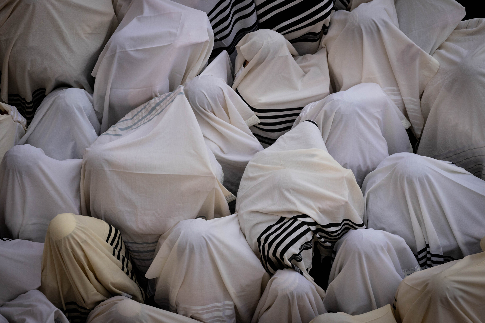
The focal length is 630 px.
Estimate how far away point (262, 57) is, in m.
3.299
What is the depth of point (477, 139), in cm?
304.4
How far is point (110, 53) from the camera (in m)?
3.127
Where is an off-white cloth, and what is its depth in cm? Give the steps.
Location: (152, 174)
Edge pixels: (123, 238), (183, 87)
Span in pixels = sqrt((183 - 123)^2 + (238 - 87)^2) = 162 px
Actual span ≈ 75.0 cm
Distance = focal length * actual span / span in pixels = 630 * 75.0 / 162 = 291.7 cm
